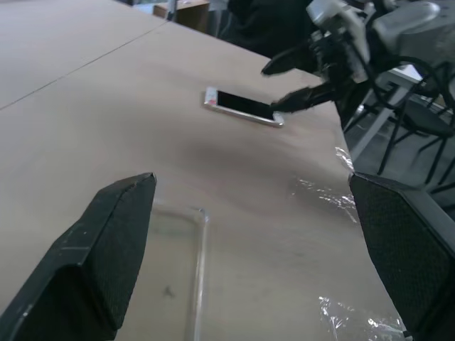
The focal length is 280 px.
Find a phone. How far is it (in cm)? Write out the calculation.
Position in the image: (223, 102)
Opposite edges: (205, 96), (283, 120)
Size in pixels = √((283 - 205)² + (120 - 96)²) = 82 px
True size ≈ 11.6 cm
Depth = focal length · true size / size in pixels = 280 · 11.6 / 82 = 39.6 cm
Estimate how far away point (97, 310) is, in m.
0.062
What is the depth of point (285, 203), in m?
0.274
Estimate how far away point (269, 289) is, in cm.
20.0
